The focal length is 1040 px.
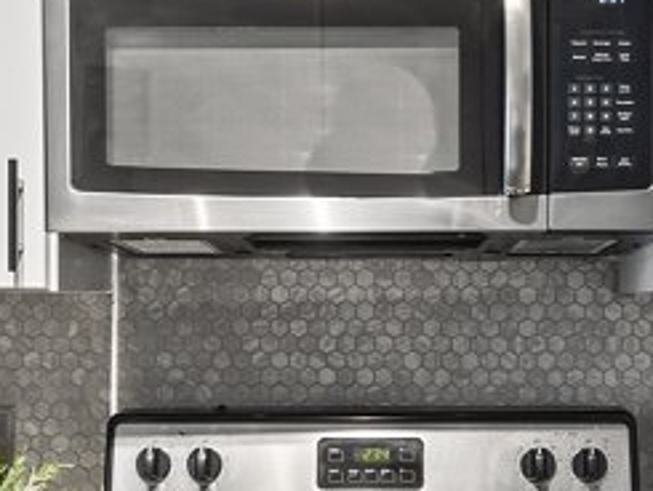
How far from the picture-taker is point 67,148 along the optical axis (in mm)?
1301

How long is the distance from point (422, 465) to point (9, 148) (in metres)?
0.72

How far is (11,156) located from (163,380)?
18.6 inches

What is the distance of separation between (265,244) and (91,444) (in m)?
0.47

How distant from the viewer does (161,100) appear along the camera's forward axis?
4.26 feet

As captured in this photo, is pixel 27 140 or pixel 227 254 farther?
pixel 227 254

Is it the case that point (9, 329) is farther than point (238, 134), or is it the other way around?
point (9, 329)

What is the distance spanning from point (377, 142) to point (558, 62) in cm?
24

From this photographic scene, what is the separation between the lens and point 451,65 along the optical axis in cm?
127

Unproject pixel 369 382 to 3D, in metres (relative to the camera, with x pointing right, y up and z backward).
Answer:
(0.07, -0.22, -1.65)

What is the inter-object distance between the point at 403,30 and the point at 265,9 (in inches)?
6.7

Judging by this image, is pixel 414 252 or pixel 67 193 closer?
pixel 67 193

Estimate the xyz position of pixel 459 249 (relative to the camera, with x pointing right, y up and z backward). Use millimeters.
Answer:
(199, -7, -1533)

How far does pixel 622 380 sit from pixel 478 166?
1.83ft

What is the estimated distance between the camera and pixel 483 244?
1.47 m

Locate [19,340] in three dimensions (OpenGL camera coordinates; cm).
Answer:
(-49, -15, -170)

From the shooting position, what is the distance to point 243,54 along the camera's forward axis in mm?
1297

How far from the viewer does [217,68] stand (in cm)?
130

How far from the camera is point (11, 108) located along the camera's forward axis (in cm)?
137

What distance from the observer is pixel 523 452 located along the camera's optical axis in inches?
59.3

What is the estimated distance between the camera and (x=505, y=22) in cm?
126
